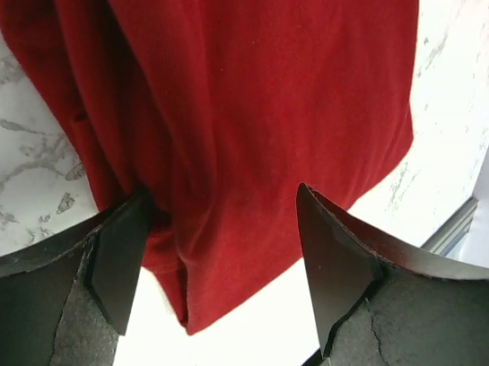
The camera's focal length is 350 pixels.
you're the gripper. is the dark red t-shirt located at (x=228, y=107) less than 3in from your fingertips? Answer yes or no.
yes
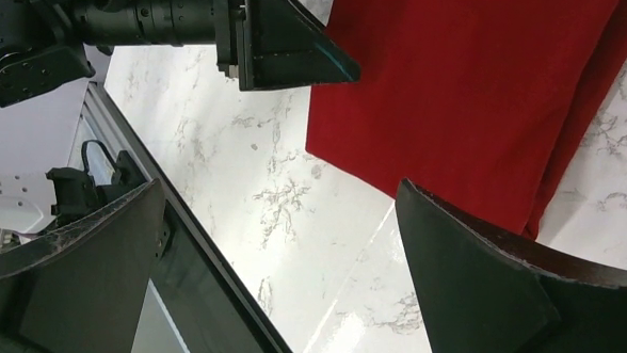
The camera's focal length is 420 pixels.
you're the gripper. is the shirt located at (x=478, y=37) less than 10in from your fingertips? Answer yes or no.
yes
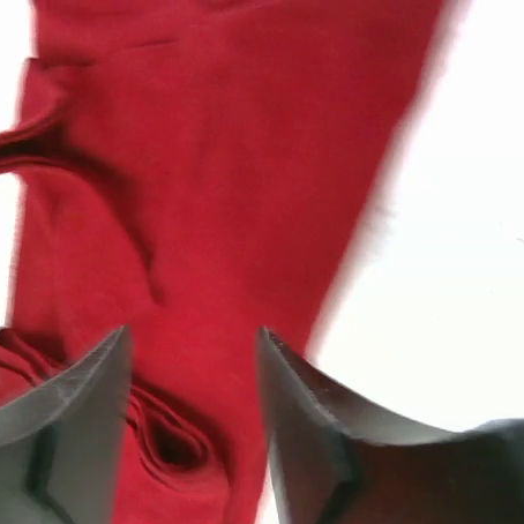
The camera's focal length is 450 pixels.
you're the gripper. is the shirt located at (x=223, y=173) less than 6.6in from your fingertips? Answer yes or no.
yes
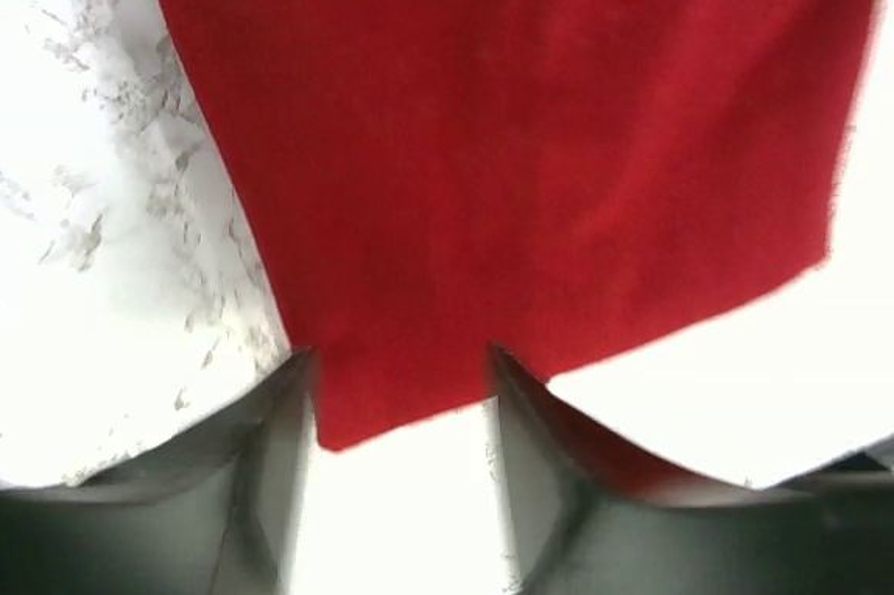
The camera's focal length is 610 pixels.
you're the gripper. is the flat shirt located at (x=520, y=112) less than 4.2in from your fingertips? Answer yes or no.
yes
